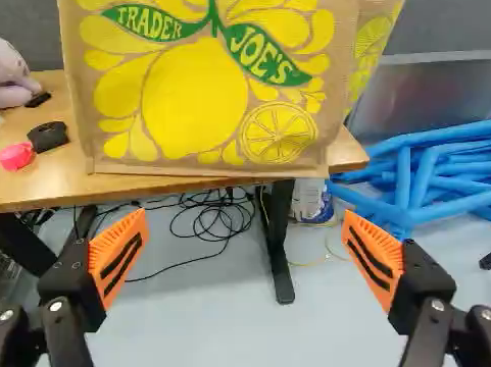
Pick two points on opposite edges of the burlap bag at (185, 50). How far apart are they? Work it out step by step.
Real size ≈ 43.8 cm
Endpoints: (62, 43), (378, 61)
Size in the image = √((378 - 62)² + (61 - 43)²) = 317 px
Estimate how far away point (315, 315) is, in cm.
90.4
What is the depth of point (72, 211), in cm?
123.7
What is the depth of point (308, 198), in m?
1.150
